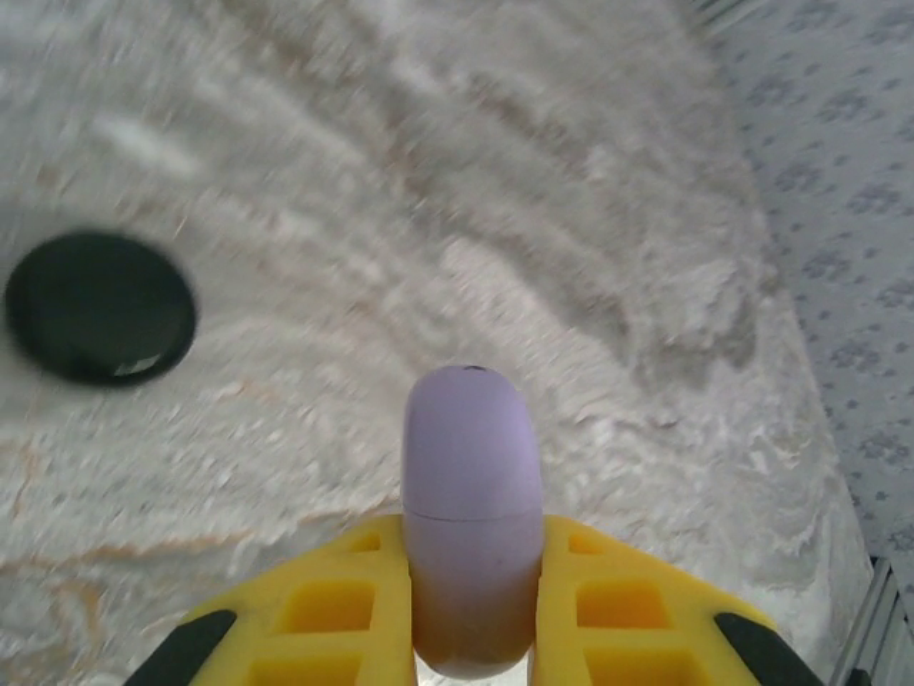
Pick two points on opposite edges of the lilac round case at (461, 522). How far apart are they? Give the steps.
Real size ≈ 1.9 cm
Edge pixels: (404, 522), (541, 522)
Apparent size = 541 − 404 = 137 px
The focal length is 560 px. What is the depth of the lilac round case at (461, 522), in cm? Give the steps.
Depth = focal length × real size ÷ apparent size = 560 × 1.9 ÷ 137 = 7.8 cm
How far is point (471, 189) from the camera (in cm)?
31.1
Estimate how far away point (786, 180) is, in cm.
70.4
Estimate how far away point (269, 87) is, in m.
0.237
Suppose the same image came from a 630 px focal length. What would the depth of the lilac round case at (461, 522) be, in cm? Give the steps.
Depth = focal length × real size ÷ apparent size = 630 × 1.9 ÷ 137 = 8.7 cm
